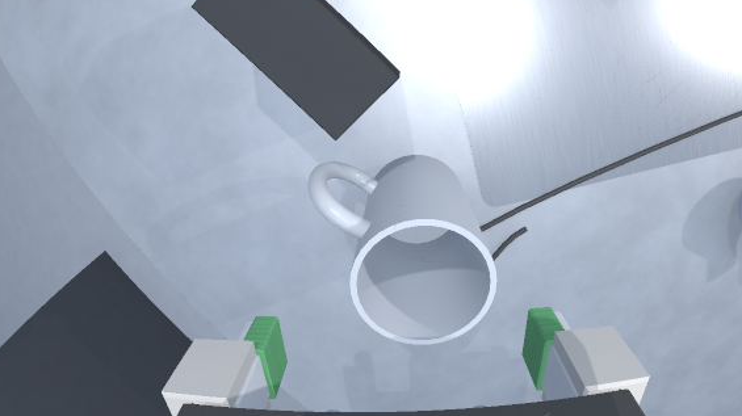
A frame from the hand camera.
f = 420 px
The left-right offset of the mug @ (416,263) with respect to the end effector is 1.1 centimeters right.
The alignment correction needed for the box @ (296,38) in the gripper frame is 4.7 centimeters left and 10.7 centimeters up.
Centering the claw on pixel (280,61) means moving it 5.4 centimeters left and 9.8 centimeters up.
